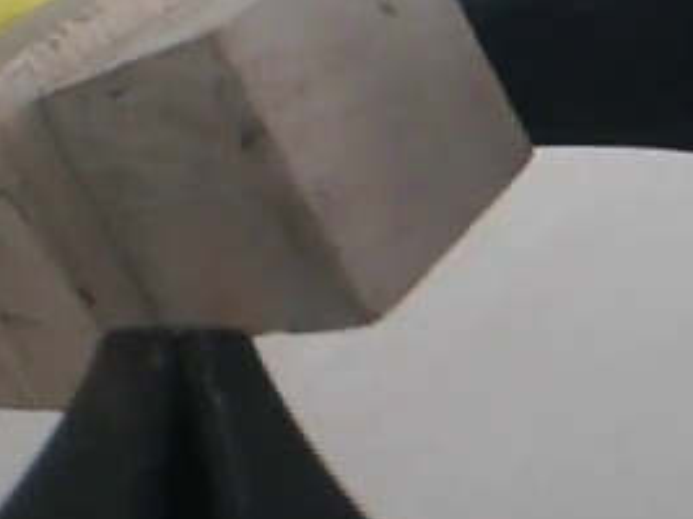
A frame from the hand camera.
what depth is the spot at pixel (151, 362) at
A) 0.333 meters
B) 0.190 meters
C) 0.062 meters
D) 0.108 meters
Answer: D
what depth is the spot at pixel (102, 364) at
A) 0.055 meters
B) 0.107 meters
Answer: B
what depth is the spot at pixel (517, 3) at
A) 0.328 meters
B) 0.582 meters
C) 0.185 meters
D) 1.031 meters
Answer: C
what depth is the spot at pixel (629, 260) at
A) 0.412 meters
B) 0.578 meters
Answer: B
what depth is the spot at pixel (29, 37) at
A) 0.177 meters
B) 0.049 meters
C) 0.093 meters
D) 0.026 meters
Answer: A
what depth is the spot at pixel (600, 458) at
A) 0.546 meters
B) 0.792 meters
Answer: A
How far off is the spot at pixel (364, 395) from whoever took this picture?
A) 0.272 meters
B) 0.786 meters
C) 0.160 meters
D) 0.462 meters
Answer: D
